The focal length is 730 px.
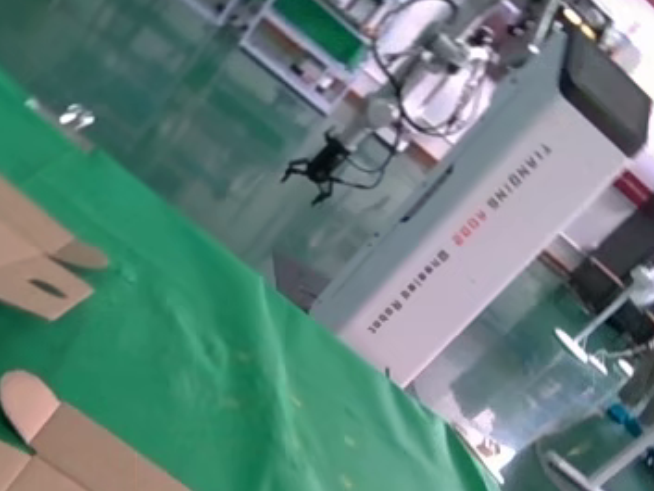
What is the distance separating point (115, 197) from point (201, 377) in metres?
0.217

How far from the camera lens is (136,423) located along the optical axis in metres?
0.439

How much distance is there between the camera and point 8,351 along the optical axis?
411 mm

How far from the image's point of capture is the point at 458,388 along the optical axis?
116.38 inches

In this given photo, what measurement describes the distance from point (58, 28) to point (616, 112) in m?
2.417

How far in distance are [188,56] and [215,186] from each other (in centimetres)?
159.1

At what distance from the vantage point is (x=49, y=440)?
1.231 feet

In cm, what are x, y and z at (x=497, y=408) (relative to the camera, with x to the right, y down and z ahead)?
(72.1, 69.4, 307.1)

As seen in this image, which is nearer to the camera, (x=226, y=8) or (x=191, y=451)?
(x=191, y=451)

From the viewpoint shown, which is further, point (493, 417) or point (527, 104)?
point (493, 417)

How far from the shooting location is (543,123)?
1515 mm

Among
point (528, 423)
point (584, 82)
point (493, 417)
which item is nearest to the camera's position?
point (584, 82)

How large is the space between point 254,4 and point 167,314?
4.892 meters

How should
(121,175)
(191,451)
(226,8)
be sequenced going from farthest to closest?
(226,8), (121,175), (191,451)

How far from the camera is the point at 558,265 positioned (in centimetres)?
590.3

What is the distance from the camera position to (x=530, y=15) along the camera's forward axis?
184.6 cm

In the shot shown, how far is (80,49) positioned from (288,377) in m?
2.829

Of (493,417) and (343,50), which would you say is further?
(343,50)

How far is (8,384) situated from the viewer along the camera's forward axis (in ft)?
1.225

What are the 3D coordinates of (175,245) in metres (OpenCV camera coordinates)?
(-0.142, 0.001, 0.675)

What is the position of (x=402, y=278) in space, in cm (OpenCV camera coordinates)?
(17.0, 7.8, 165.7)

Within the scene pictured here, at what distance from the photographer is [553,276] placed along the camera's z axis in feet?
19.463

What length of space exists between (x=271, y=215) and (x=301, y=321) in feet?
7.667
